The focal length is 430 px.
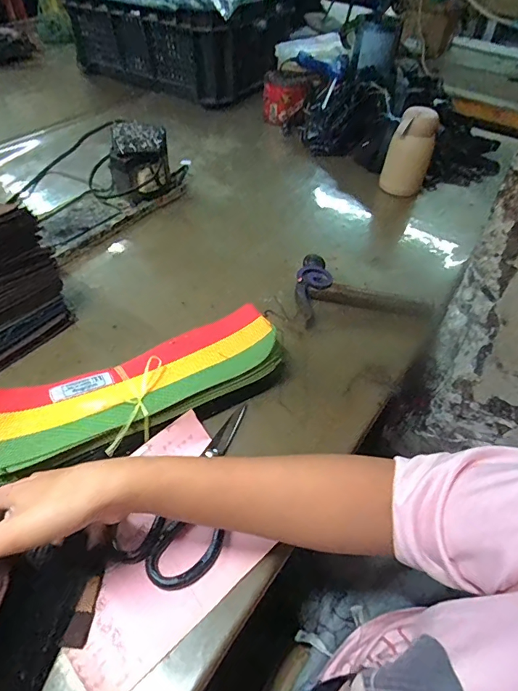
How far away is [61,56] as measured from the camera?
1291mm

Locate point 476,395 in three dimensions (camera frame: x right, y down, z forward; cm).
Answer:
(27.8, 6.4, 55.1)

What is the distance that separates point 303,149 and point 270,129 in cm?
11.4

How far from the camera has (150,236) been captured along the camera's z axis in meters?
0.698

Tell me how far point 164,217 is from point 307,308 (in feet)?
1.048

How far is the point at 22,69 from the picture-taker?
1.270m

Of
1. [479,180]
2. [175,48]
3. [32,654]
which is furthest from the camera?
[175,48]

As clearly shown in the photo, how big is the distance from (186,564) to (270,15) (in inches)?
47.23

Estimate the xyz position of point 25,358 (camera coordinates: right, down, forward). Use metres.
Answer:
(-0.285, 0.016, 0.527)

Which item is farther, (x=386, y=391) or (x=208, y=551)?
(x=386, y=391)

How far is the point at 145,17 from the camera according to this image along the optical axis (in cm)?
101.8

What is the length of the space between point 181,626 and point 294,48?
3.915 ft

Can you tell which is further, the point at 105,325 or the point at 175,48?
the point at 175,48

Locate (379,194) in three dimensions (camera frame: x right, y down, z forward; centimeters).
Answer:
(24.9, -31.0, 88.9)

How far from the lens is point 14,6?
1.886m

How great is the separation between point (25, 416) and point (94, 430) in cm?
6.5

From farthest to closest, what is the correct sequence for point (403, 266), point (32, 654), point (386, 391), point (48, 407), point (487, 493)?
point (403, 266)
point (386, 391)
point (48, 407)
point (32, 654)
point (487, 493)

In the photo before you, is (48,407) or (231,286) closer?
(48,407)

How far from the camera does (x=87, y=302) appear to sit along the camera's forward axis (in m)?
0.588

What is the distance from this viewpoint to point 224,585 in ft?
1.212

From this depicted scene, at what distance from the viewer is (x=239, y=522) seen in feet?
1.038

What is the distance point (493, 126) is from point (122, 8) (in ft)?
3.082

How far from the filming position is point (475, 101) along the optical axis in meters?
1.002
